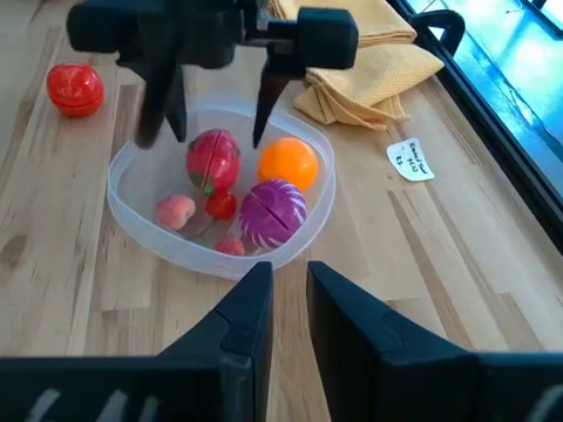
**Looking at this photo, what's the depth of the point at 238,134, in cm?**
roughly 39.4 cm

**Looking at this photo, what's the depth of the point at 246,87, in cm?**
roughly 46.7 cm

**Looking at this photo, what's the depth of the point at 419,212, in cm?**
roughly 37.6 cm

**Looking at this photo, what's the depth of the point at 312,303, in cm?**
roughly 9.5 cm

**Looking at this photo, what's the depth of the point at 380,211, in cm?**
roughly 37.0 cm

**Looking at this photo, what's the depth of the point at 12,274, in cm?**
roughly 28.0 cm

